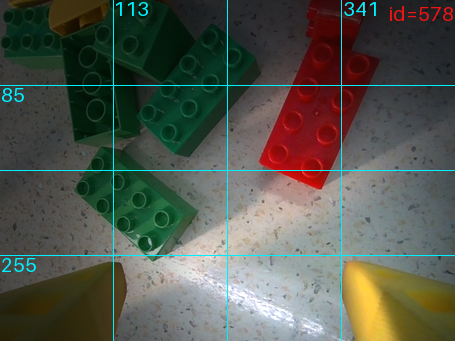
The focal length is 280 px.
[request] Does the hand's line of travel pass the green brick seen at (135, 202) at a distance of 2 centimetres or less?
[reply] No
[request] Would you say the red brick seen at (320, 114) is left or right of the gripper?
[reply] Right
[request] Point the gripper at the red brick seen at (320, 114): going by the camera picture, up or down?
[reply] Up
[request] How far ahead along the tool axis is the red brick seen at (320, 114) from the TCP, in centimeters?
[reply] Approximately 5.5 centimetres
